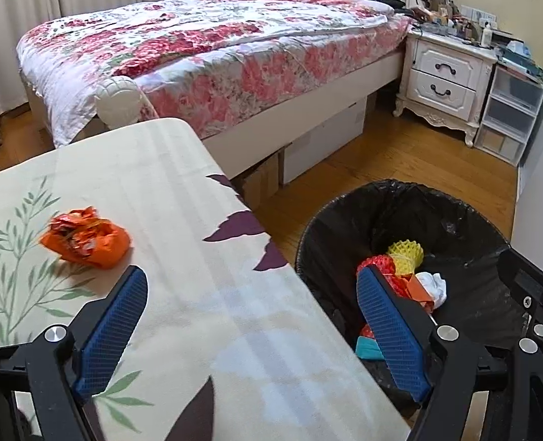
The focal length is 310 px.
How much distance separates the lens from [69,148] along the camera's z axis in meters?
0.318

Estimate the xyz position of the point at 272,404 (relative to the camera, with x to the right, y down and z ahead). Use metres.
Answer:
(0.002, 0.098, 0.146)

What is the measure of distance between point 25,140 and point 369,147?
7.267 ft

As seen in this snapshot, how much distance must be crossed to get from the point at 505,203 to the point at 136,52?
62.03 inches

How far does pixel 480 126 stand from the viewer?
4.672 feet

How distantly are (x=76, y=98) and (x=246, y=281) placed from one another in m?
0.553

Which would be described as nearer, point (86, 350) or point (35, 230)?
point (86, 350)

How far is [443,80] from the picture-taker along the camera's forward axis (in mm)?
1405

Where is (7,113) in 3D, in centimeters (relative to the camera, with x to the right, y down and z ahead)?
(-227.8, -85.8, 186.3)

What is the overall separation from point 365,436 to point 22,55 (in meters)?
1.895

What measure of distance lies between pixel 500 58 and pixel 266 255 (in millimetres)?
1737

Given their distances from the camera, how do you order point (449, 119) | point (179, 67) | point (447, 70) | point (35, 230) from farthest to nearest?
point (449, 119) → point (447, 70) → point (179, 67) → point (35, 230)

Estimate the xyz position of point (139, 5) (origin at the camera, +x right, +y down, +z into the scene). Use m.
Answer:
(-0.896, -1.456, 1.634)

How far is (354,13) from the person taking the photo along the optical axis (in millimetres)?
1163

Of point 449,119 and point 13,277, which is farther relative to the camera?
point 449,119

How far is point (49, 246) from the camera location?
0.184m

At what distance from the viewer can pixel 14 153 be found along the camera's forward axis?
1.509m

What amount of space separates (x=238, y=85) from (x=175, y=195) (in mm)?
568

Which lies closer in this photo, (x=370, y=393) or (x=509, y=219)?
(x=370, y=393)

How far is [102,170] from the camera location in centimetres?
28.5

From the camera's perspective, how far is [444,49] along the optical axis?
4.257ft

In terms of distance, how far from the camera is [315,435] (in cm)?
13.4

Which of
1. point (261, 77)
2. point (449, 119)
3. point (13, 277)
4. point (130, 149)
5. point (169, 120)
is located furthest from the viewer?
point (449, 119)
